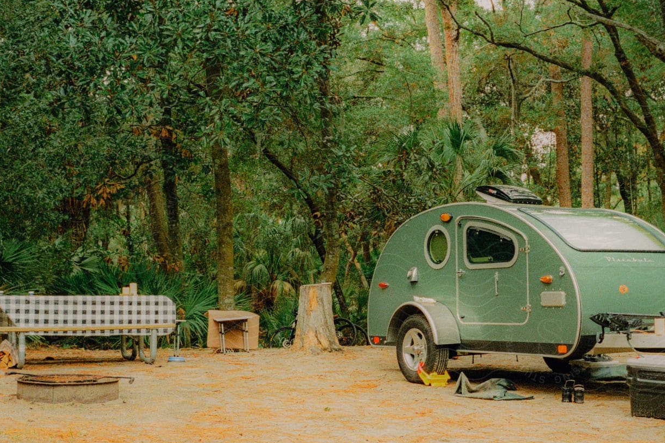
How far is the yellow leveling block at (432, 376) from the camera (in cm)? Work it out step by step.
Edges: (416, 368), (449, 380)
Real span ≈ 39.4 cm
Span in pixels = √((449 - 416)² + (380 - 368)²) = 35 px
Focal length ≈ 790 px
Depth = focal length · real span / span in pixels = 790 · 39.4 / 35 = 889.3 cm
